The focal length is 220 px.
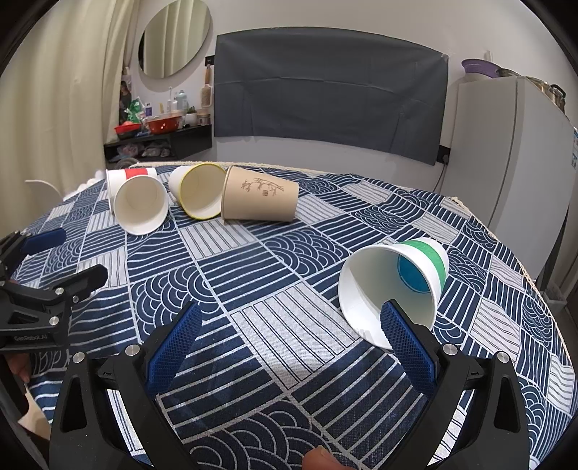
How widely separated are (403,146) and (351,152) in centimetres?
25.7

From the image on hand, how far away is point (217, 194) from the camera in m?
0.28

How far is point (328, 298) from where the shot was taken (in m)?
0.18

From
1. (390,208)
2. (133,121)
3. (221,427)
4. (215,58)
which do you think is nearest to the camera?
(221,427)

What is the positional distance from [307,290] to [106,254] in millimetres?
235

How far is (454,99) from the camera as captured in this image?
67.6 cm

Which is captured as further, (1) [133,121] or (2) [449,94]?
(1) [133,121]

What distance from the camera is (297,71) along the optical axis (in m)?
0.80

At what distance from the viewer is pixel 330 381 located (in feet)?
0.39

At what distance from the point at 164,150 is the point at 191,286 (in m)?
1.02

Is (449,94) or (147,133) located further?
(147,133)

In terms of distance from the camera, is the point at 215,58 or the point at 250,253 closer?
the point at 250,253

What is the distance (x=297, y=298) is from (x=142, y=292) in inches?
5.48

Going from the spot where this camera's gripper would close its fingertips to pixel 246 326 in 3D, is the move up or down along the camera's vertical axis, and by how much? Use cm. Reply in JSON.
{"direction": "down", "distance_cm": 2.5}

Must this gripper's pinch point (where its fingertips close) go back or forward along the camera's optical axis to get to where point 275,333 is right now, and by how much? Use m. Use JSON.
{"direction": "forward", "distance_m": 0.019}

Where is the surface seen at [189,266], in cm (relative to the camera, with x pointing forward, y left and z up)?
(19.9, 9.5, -2.5)

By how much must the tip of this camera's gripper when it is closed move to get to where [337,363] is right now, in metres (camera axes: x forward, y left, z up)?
(0.001, -0.032, -0.045)

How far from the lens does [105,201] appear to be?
322mm

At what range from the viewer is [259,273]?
201 mm

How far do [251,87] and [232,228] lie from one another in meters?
0.96

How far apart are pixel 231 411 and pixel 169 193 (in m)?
0.36

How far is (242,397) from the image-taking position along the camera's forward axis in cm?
10.6

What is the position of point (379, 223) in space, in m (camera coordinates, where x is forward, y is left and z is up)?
(0.301, -0.131, 0.025)

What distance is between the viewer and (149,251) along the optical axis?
0.21 m

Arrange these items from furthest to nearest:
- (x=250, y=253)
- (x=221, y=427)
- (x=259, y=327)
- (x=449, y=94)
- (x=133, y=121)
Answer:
(x=133, y=121) → (x=449, y=94) → (x=250, y=253) → (x=259, y=327) → (x=221, y=427)

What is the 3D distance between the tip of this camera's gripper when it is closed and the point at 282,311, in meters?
0.04

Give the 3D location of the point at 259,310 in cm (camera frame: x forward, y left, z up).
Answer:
(16.6, 2.2, -5.3)
